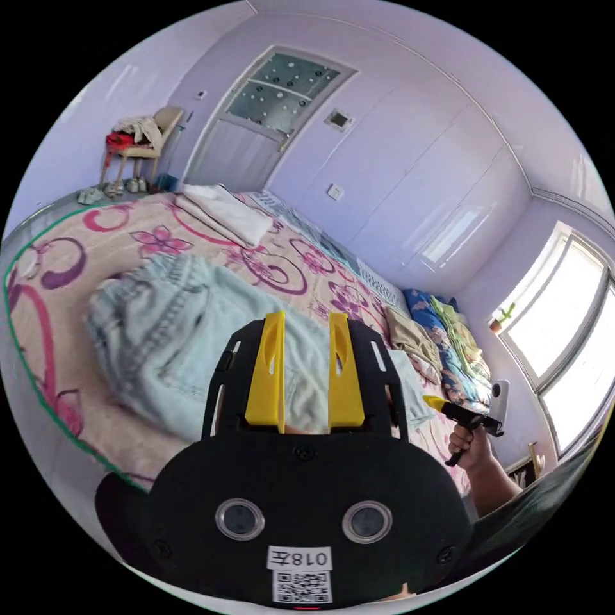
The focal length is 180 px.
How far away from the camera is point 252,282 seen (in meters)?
0.429

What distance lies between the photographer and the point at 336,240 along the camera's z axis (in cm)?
145.3

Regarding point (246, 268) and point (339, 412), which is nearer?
point (339, 412)

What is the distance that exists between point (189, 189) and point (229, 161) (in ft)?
4.369

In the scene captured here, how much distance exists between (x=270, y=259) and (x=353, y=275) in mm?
633

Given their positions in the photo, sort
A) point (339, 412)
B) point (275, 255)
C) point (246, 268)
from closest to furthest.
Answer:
point (339, 412) < point (246, 268) < point (275, 255)

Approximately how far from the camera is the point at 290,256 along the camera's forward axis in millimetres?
670

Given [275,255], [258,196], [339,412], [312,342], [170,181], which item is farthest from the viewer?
[170,181]

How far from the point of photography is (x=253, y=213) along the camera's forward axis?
1.896ft

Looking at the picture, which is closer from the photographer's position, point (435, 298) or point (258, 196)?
point (258, 196)

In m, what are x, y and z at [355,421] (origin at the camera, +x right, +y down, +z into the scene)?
(0.018, 0.042, 0.060)

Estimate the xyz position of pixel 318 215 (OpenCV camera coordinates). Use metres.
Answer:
(0.077, -0.851, 1.452)

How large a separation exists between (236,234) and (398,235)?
1.496 meters

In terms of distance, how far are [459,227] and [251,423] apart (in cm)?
212.6

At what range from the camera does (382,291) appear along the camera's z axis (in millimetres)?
1345

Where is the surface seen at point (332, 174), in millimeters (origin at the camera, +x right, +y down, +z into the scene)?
(195, -1144, 1233)

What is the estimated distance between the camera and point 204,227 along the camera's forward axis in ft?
1.434

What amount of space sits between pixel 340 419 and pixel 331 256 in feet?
3.523

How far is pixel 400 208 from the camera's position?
131.4 centimetres

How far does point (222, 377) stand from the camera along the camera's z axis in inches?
2.97

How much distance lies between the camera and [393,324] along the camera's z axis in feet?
2.600

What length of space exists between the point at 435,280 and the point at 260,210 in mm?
1798

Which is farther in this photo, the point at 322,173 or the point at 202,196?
the point at 322,173
